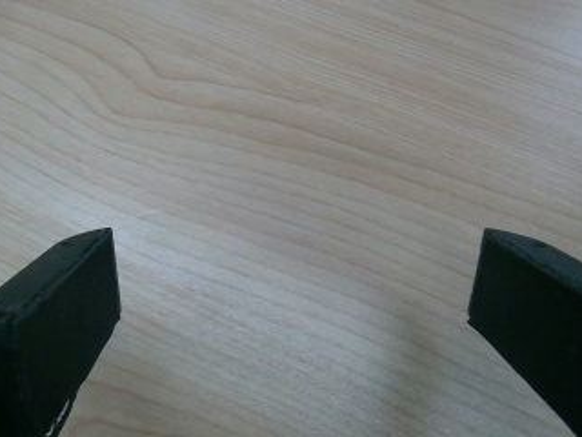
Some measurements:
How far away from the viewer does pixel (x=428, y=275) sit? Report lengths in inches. 5.1 inches
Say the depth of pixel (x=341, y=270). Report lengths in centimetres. 12.6 centimetres
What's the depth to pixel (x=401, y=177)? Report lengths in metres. 0.145 metres
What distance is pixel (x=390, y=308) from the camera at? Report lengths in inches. 4.8 inches
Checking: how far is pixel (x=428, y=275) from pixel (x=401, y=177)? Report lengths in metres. 0.037 metres
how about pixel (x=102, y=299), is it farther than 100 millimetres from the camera no
